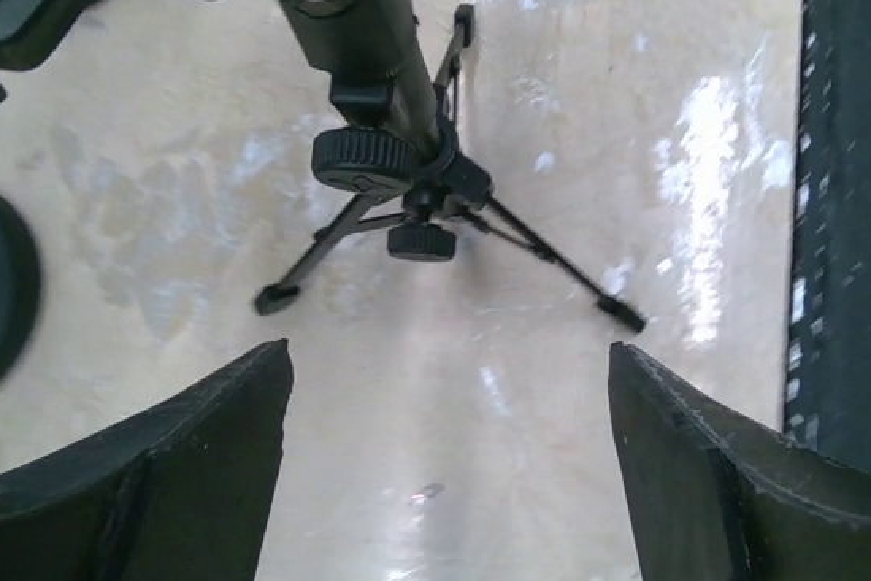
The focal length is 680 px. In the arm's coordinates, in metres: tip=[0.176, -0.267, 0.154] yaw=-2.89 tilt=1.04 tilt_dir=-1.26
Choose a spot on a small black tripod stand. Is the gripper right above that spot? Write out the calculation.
Small black tripod stand: pixel (359, 164)
Spot straight below the gripper: (494, 370)
Error right in the image: about -0.016 m
Error up in the image: about 0.036 m
Image right, in the arm's axes = (cos(yaw), sin(yaw)) = (cos(-2.89), sin(-2.89)) = (-0.969, -0.249)
Image up, in the arm's axes = (-sin(yaw), cos(yaw)) = (0.249, -0.969)
Move = error right * image right + error up * image up = -0.016 * (-0.969, -0.249) + 0.036 * (0.249, -0.969) = (0.024, -0.031) m
New position = tip + move = (0.176, -0.267) + (0.024, -0.031) = (0.200, -0.298) m
Length of the move = sqrt(0.024^2 + (-0.031)^2) = 0.039 m
Lined up (within 0.02 m)? 0.039 >= 0.02, so no
